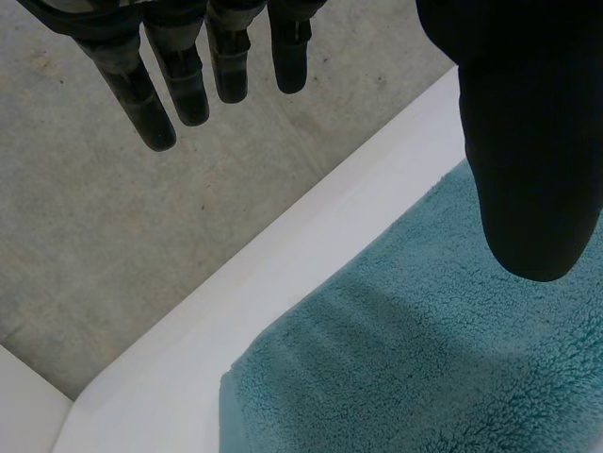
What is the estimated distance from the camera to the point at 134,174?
0.59 m

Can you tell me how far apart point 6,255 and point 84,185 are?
15.0cm

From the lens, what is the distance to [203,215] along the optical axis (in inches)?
25.09

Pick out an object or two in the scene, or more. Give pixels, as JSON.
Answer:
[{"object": "towel", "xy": [405, 378]}]

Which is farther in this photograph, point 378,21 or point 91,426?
point 378,21

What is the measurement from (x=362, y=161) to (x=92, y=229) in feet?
1.51

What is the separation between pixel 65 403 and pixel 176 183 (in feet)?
1.24

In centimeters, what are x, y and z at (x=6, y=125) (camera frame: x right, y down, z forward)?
(-42.6, -14.9, 52.8)

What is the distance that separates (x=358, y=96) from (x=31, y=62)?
1.744ft

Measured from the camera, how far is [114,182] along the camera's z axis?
0.58 m

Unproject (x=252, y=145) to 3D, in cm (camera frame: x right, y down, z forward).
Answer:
(-8.9, -14.8, 65.3)

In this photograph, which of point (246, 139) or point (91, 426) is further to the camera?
point (246, 139)

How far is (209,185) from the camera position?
635 mm

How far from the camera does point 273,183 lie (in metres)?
0.67

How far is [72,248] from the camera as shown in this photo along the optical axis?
1.881ft

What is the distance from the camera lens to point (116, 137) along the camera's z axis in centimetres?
57.8

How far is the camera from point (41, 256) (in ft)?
1.84
